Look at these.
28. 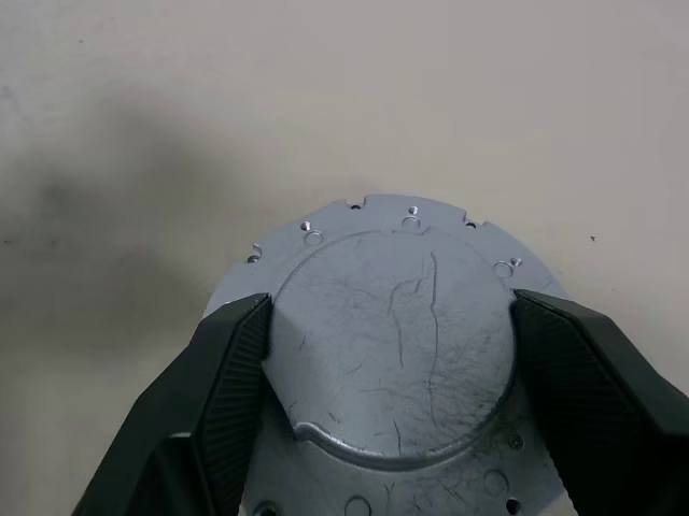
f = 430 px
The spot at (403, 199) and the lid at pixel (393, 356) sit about 4.6 centimetres from each other.
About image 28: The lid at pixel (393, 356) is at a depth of 8.8 centimetres.
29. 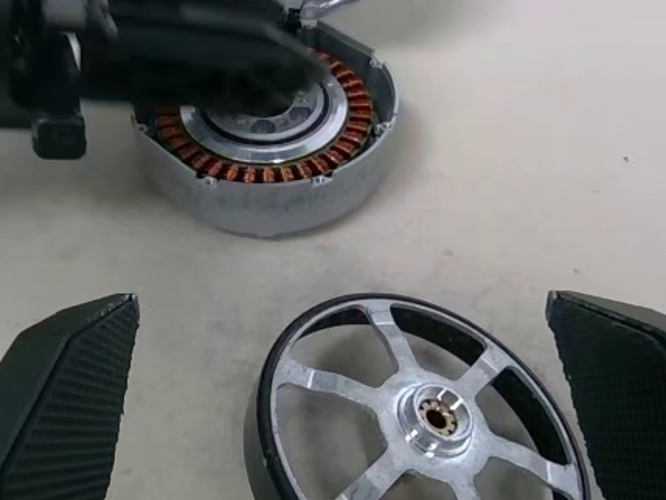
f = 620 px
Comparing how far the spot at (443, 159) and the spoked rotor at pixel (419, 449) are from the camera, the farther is the spot at (443, 159).
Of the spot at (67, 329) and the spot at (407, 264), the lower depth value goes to the spot at (67, 329).
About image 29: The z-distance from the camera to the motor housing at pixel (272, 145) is 19.8 centimetres.
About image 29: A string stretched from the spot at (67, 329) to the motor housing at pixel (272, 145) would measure 13.0 centimetres.
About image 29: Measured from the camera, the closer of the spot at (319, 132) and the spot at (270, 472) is the spot at (270, 472).
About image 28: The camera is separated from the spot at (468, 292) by 9.7 centimetres.
